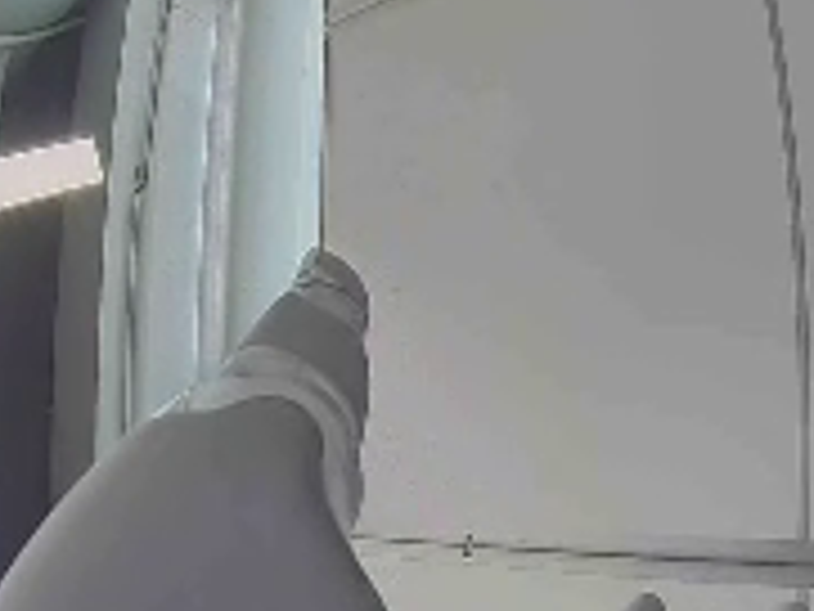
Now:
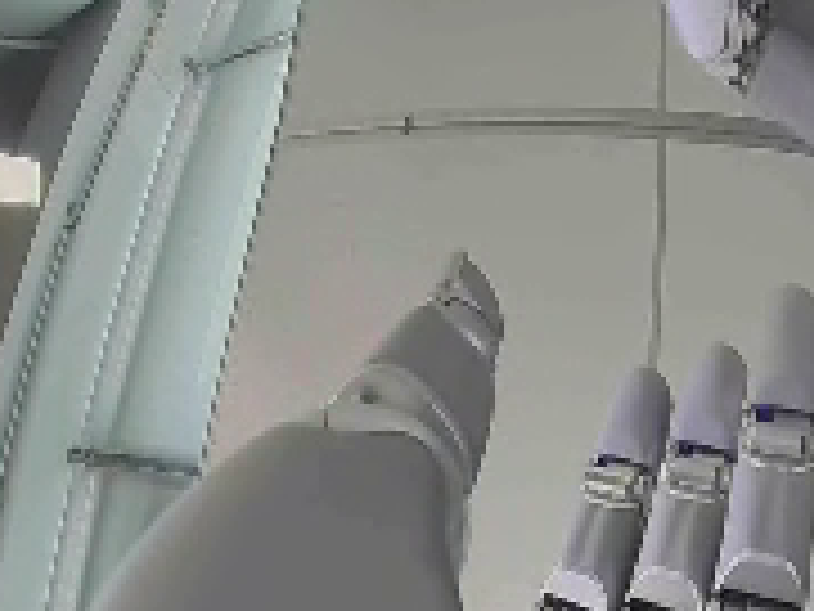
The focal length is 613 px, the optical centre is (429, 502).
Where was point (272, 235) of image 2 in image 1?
[347, 127]
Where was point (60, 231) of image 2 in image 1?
[131, 199]
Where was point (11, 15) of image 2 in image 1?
[28, 8]
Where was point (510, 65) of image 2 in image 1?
out of view
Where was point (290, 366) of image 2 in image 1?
[395, 256]
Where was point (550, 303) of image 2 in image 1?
[666, 114]
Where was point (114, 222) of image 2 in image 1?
[182, 168]
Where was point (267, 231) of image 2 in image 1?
[341, 123]
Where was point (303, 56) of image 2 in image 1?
out of view
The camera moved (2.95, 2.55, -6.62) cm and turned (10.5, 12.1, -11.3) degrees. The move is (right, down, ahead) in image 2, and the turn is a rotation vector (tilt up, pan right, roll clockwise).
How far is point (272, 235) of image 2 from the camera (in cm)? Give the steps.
Same point in image 1: (347, 127)
Lens distortion: too large to triangulate
Estimated depth: about 115.4 cm
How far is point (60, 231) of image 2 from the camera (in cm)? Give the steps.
Same point in image 1: (131, 199)
Lens distortion: too large to triangulate
Estimated depth: about 155.0 cm
